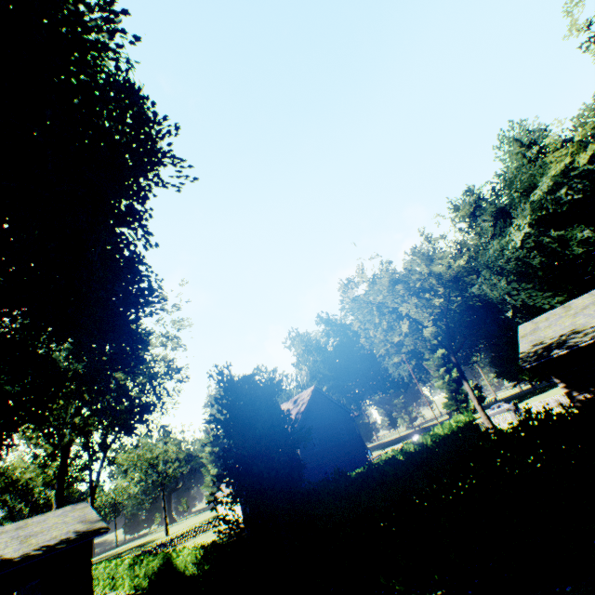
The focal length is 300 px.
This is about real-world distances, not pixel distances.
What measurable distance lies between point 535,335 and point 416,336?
15.9 meters

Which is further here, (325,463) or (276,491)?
(325,463)

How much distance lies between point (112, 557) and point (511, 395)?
98531mm

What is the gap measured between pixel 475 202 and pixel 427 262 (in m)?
35.6

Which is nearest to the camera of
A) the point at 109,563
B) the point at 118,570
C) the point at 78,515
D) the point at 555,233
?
the point at 78,515

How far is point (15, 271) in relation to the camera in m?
9.95

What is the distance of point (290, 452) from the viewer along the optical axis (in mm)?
11906

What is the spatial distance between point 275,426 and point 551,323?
51.1ft

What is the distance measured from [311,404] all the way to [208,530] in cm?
2537

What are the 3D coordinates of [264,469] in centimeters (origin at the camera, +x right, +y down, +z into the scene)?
(-124, 648, 1118)

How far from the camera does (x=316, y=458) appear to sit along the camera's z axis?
105ft

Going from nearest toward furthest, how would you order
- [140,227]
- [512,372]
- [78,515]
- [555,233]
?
[140,227] < [78,515] < [555,233] < [512,372]

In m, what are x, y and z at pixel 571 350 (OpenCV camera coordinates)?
(12.36, 2.41, 13.43)

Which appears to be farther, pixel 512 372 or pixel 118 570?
pixel 512 372

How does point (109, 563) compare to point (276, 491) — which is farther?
point (109, 563)

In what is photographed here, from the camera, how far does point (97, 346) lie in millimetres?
13812

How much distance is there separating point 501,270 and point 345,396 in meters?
42.6

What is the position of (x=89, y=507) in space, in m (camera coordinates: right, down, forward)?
(-13.58, 13.70, 19.44)

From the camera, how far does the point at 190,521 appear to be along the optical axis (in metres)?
79.6

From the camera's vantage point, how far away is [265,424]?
1124cm

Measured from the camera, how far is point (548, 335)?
14.9 m

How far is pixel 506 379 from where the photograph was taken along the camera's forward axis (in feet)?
227

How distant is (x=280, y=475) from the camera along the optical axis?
1069cm
